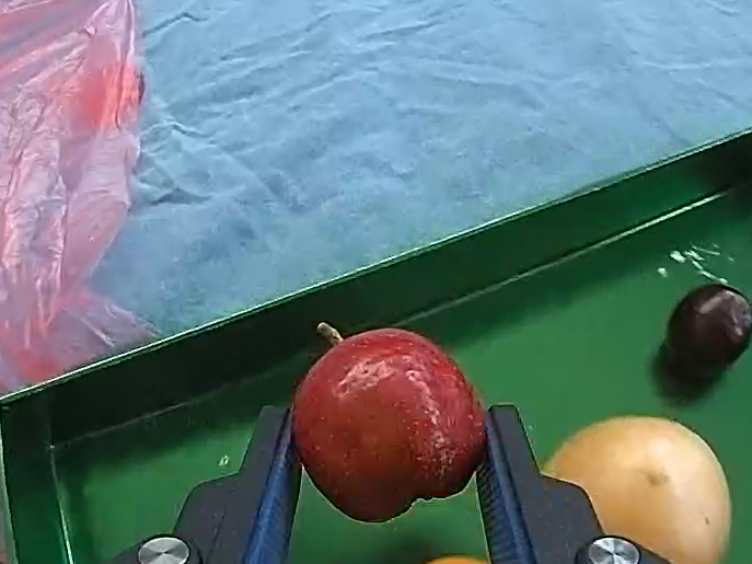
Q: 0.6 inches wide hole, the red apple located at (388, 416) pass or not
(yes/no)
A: No
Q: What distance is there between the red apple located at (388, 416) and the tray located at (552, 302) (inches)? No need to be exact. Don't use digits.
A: Five inches
